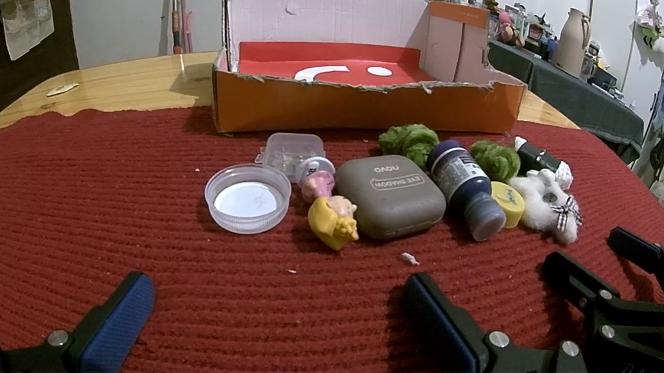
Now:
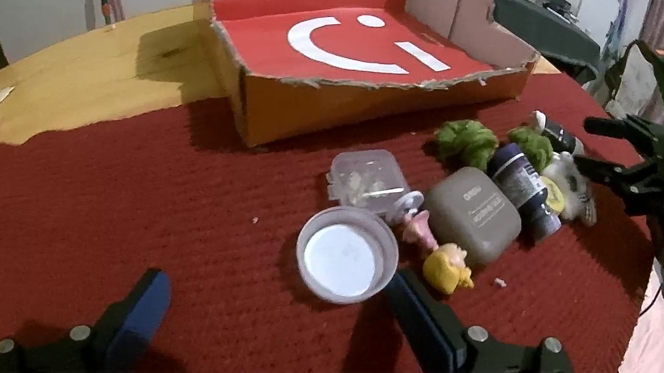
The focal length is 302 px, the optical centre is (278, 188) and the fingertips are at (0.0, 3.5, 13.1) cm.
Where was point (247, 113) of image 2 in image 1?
[217, 104]
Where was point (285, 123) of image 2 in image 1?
[245, 113]
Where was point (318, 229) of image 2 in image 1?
[235, 182]
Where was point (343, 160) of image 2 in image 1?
[276, 137]
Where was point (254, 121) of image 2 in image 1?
[222, 110]
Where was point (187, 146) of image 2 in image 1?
[178, 128]
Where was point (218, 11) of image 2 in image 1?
[243, 52]
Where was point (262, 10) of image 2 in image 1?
[281, 55]
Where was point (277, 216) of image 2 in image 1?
[215, 171]
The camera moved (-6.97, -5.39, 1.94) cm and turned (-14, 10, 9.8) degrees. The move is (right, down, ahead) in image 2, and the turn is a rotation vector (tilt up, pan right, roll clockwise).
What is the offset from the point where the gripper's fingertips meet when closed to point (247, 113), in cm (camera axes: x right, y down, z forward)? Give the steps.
Match in image 1: (217, 104)
Lens distortion: small
With the camera's turn undone = (217, 104) rotated by (14, -10, -9.8) degrees = (126, 28)
Shift in x = 126 - 247 = -121 px
Pixels from centre = 126 - 278 = -152 px
Depth = (focal length * move right - pixels from centre * move ahead) / shift = (302 * (-6.97) - (-152) * 1.94) / (-121) = (-2104.94 - (-294.88)) / (-121) = -1810.06 / (-121) = 15.0 cm
Right of the camera = (x - centre x) * depth / focal length = (247 - 278) * 15.0 / 302 = -1.5 cm
Down from the camera = (y - centre y) * depth / focal length = (113 - 188) * 15.0 / 302 = -3.7 cm
From the fingertips = (right, down, depth) - fingertips = (-1.5, -3.7, 15.0) - (0.0, 3.5, 13.1) = (-1.5, -7.2, 1.9) cm
If I closed now, would that point be between the fingertips? no
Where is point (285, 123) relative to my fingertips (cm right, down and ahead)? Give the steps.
Match in image 1: (245, 113)
Lens distortion: small
With the camera's turn undone = (245, 113) rotated by (14, -10, -9.8) degrees = (163, 36)
Shift in x = 163 - 285 = -122 px
Pixels from centre = 163 - 278 = -115 px
Depth = (focal length * move right - pixels from centre * move ahead) / shift = (302 * (-6.97) - (-115) * 1.94) / (-122) = (-2104.94 - (-223.1)) / (-122) = -1881.84 / (-122) = 15.4 cm
Right of the camera = (x - centre x) * depth / focal length = (285 - 278) * 15.4 / 302 = 0.4 cm
Down from the camera = (y - centre y) * depth / focal length = (123 - 188) * 15.4 / 302 = -3.3 cm
From the fingertips = (right, down, depth) - fingertips = (0.4, -3.3, 15.4) - (0.0, 3.5, 13.1) = (0.4, -6.8, 2.3) cm
If I closed now, would that point be between the fingertips? no
